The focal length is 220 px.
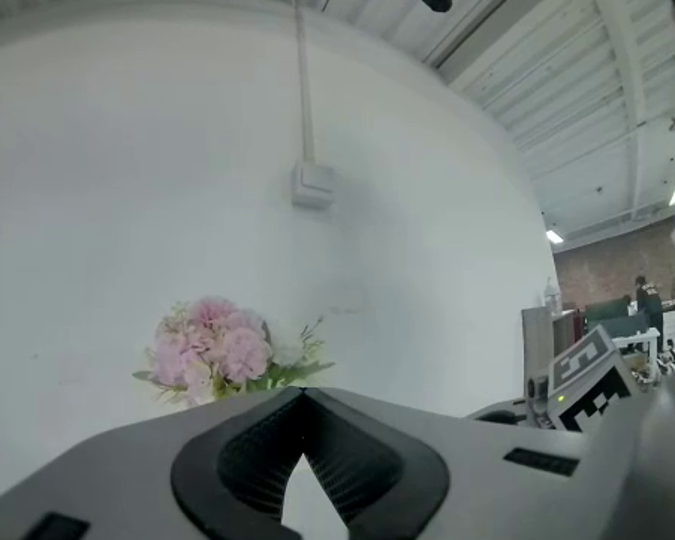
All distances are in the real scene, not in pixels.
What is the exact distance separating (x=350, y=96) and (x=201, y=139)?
1.749 feet

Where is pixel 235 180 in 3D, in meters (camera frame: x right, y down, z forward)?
(-0.206, -0.188, 0.418)

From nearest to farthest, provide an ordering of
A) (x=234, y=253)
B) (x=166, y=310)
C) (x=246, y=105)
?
1. (x=166, y=310)
2. (x=234, y=253)
3. (x=246, y=105)

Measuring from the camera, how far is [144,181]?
1.074 feet

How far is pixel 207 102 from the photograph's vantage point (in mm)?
423

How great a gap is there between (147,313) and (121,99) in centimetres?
53.3

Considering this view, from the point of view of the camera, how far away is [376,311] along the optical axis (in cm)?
50.8

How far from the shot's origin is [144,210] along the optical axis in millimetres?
320

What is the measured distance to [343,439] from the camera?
0.07m

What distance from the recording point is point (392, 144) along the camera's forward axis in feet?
2.27

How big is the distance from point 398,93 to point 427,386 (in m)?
1.10

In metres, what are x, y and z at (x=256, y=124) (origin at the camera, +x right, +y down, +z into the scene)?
(-0.186, -0.356, 0.471)

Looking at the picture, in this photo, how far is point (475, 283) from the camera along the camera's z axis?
2.432 ft

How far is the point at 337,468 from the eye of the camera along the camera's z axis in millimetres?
76

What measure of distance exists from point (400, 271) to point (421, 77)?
1.23m

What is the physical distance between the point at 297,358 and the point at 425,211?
617 mm

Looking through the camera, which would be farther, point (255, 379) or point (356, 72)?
point (356, 72)

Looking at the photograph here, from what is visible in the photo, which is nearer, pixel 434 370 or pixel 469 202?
pixel 434 370

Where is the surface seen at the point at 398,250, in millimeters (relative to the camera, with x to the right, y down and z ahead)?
(159, -50, 584)

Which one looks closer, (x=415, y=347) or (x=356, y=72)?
(x=415, y=347)

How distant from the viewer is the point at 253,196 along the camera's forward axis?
1.407 feet

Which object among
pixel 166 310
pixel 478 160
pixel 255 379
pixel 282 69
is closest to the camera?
pixel 255 379

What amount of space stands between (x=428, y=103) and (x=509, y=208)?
0.69 m
